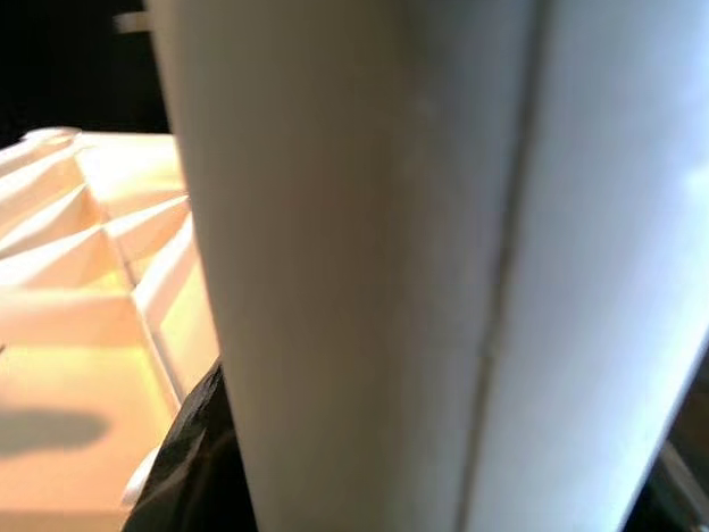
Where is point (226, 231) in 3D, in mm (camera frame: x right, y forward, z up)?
(-15, 53, 4)

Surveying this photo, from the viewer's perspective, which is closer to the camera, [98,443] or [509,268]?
[509,268]

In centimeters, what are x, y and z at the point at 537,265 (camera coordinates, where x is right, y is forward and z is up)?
(1.9, 4.8, 0.0)

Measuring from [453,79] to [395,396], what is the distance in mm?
35

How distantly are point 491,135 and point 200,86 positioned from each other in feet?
0.10

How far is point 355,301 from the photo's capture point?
51 millimetres

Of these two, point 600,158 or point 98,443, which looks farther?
point 98,443

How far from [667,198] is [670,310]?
0.01m

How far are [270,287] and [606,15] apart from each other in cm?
4.2

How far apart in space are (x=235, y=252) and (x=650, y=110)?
0.147 feet

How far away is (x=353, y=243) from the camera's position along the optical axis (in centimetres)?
4.8

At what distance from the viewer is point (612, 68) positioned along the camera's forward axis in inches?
1.61

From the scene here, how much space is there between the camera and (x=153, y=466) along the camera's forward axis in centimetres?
6.0

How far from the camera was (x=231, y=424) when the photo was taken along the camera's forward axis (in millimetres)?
63

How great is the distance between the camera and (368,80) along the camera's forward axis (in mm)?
42

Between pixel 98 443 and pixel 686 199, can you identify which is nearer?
pixel 686 199

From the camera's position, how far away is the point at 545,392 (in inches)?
2.14

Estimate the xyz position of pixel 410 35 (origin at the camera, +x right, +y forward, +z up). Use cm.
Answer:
(0.5, 4.0, 2.0)

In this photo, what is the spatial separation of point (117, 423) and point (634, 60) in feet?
0.76

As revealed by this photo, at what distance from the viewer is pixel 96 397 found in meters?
0.22

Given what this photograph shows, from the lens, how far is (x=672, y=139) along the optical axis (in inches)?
1.72
